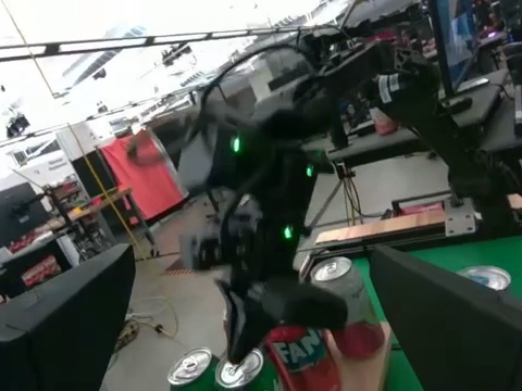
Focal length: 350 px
If the red can @ 335,276 and the green can @ 190,375 traded places, would the green can @ 190,375 end up to the right or left of the red can @ 335,276?
[1] left
[2] right
2

In a Cartesian frame with y pointing up over the image, would subtracting the y of the red can @ 335,276 from the y of the green can @ 190,375 give a negative or positive number?
[1] negative
[2] positive
1

If a cloth is pulled across the picture starting from the right edge, which gets covered first: the green can @ 190,375 or the red can @ 335,276?
[1] the red can
[2] the green can
1

